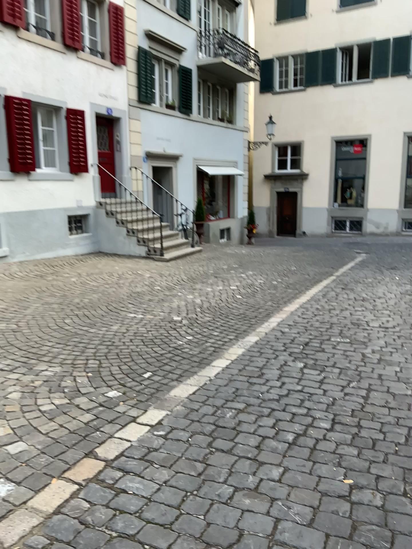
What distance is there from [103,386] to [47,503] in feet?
4.10

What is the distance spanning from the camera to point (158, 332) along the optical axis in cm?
458

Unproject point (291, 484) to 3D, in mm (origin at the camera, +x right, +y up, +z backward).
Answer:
(392, -977, -2107)

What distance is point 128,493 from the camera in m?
2.06

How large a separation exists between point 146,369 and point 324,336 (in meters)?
1.87

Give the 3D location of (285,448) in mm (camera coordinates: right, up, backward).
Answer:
(416, -928, -2418)

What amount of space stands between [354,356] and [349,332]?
0.73 m

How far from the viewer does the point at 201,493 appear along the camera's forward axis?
6.74ft

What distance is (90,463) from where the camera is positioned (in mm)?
2287

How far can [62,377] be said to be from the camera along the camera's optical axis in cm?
334

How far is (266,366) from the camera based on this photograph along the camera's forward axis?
3688mm

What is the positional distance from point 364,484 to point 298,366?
5.14ft

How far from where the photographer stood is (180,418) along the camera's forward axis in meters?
2.78

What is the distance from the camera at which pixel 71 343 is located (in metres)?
4.15

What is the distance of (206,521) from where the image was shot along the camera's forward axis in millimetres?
1872

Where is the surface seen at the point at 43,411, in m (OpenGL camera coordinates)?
(-1.00, -0.85, -2.79)

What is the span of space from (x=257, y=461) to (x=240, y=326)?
8.68 feet
